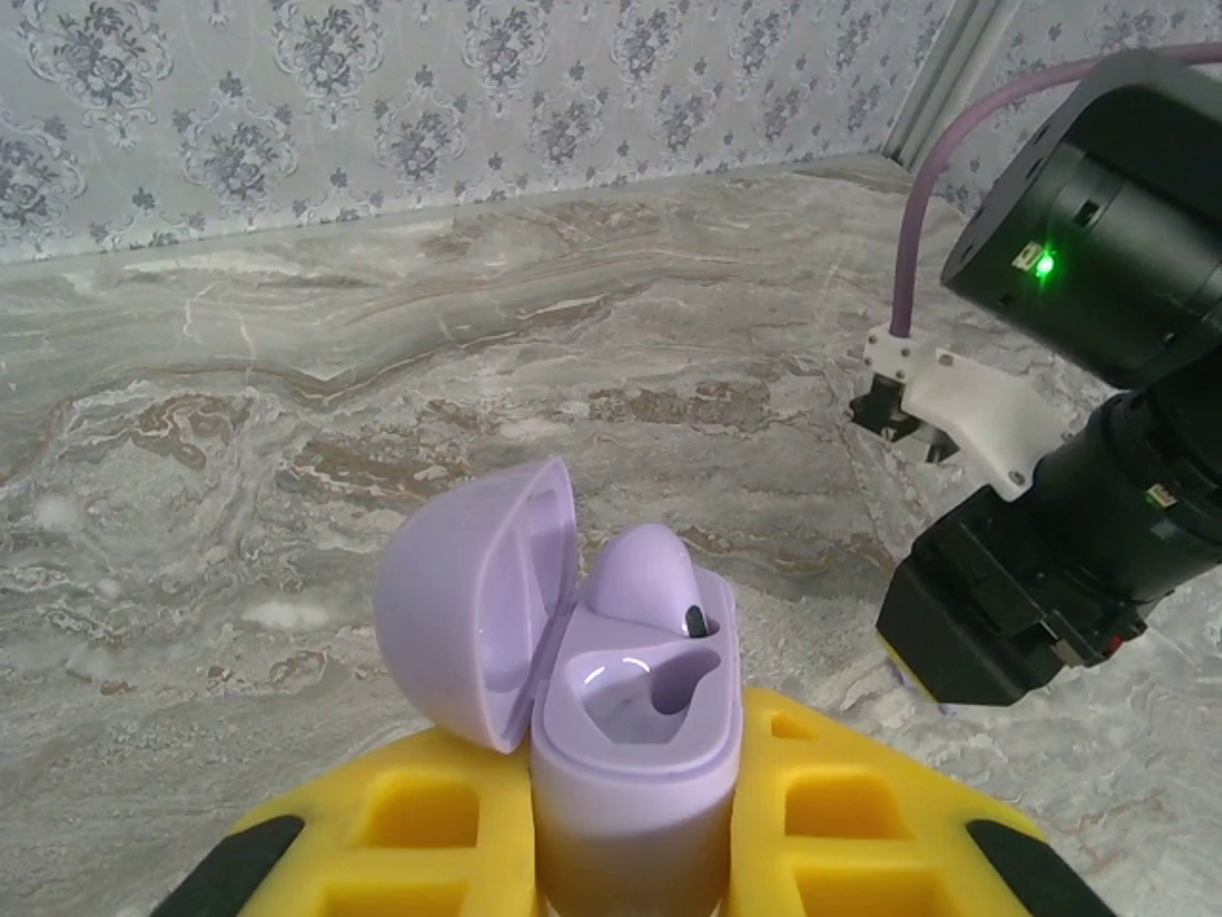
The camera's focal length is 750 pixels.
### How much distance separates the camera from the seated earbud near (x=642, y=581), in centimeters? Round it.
9 cm

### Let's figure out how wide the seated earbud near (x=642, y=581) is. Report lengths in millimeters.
12 mm

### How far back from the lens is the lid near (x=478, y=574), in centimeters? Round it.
7 cm

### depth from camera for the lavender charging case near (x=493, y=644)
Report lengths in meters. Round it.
0.07 m

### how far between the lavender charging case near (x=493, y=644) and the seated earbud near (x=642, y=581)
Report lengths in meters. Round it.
0.02 m

